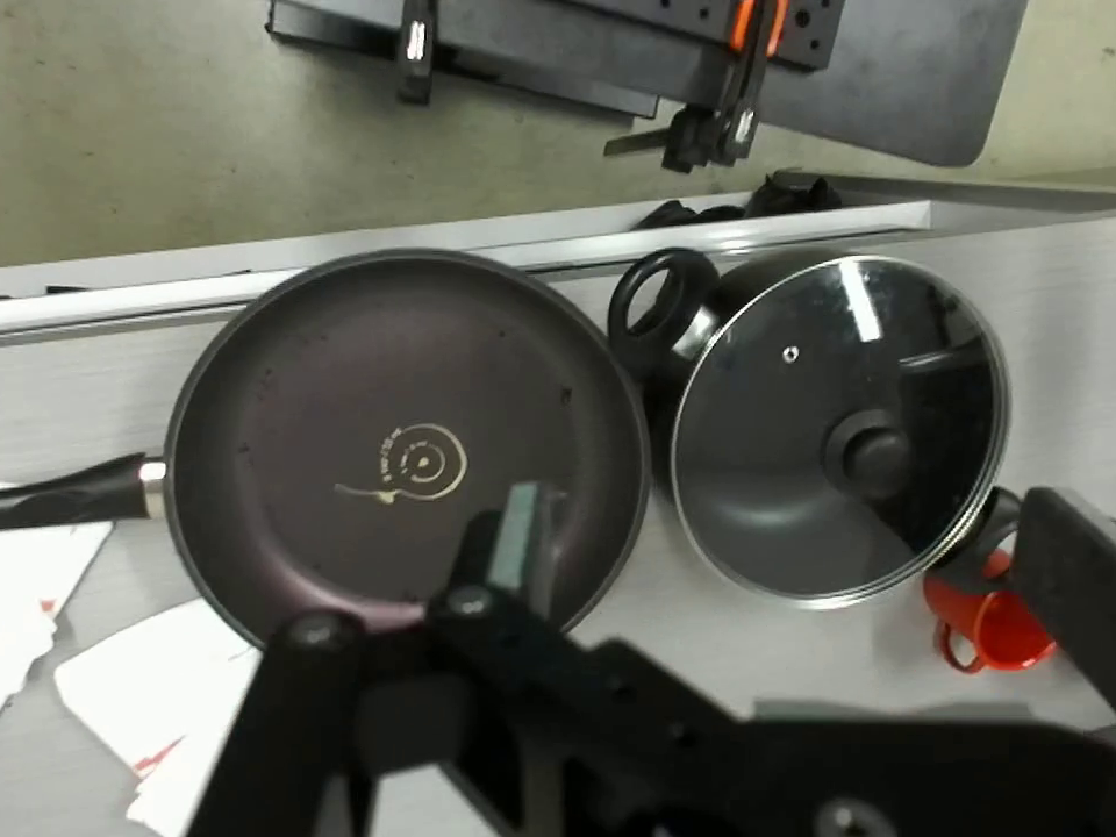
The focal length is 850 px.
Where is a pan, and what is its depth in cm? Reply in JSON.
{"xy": [340, 372], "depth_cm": 57.8}
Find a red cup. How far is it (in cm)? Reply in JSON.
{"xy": [996, 629], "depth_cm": 63.7}
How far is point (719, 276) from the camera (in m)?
0.573
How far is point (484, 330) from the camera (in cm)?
58.6
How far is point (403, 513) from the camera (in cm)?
61.5
